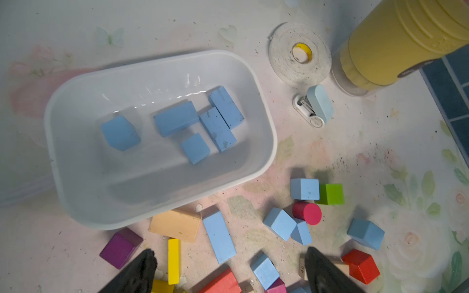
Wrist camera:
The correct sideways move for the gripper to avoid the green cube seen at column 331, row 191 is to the left.
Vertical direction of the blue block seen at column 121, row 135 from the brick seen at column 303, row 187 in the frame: up
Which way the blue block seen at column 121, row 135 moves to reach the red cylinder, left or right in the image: right.
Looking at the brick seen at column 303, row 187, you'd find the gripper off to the left in this shot.
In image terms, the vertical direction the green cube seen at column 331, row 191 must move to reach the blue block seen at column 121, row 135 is up.
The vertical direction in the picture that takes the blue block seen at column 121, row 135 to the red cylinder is down.
